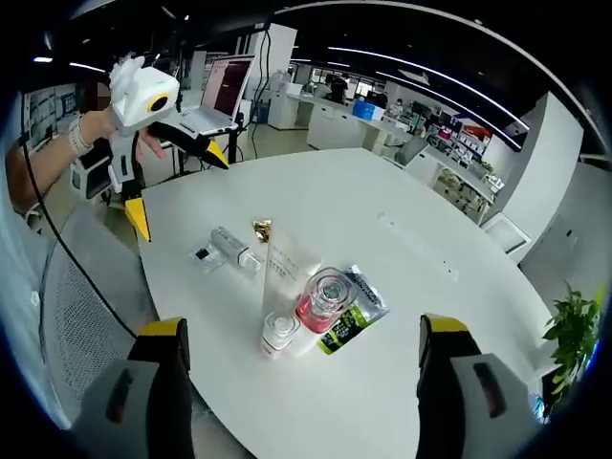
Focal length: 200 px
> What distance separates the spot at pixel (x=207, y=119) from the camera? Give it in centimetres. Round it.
Roughly 56 centimetres.
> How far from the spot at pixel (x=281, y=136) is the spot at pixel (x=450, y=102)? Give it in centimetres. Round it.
Close to 452 centimetres.
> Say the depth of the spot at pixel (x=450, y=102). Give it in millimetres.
3386 millimetres or so.
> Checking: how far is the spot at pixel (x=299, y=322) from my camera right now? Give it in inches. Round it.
Close to 7 inches.
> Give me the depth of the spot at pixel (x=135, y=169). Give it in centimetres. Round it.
16 centimetres or so.
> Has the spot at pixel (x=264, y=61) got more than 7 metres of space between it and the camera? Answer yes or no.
no
